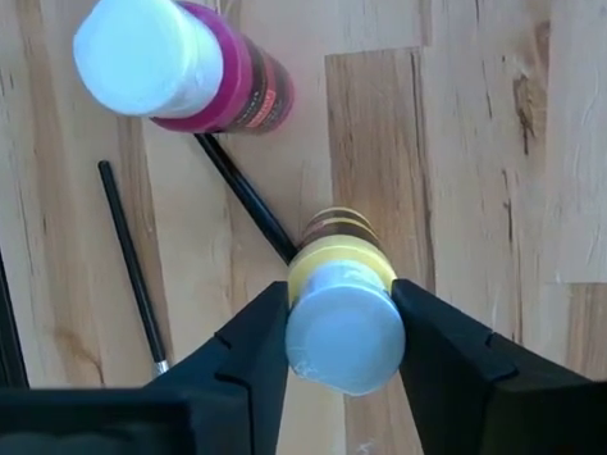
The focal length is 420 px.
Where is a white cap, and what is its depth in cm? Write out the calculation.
Position in the image: (343, 327)
Edge pixels: (295, 307), (403, 346)
Span in pixels = √((403 - 295)² + (346 - 307)²) = 115 px
Physical span ≈ 2.5 cm
Distance = focal length · physical span / span in pixels = 420 · 2.5 / 115 = 9.1 cm
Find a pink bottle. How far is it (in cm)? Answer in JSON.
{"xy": [173, 69], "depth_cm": 8.8}
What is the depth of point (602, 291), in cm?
17.5
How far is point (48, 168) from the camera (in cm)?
21.0
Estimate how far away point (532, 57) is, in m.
0.16
